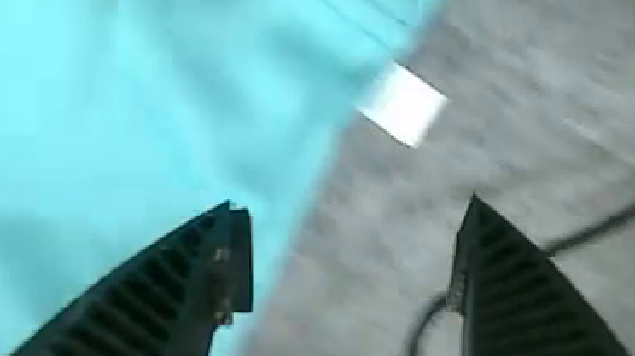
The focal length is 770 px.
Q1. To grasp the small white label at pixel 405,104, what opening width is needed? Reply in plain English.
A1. About 17 millimeters, judging by the image.

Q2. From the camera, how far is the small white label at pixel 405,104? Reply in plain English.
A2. I'd say 186 millimeters.

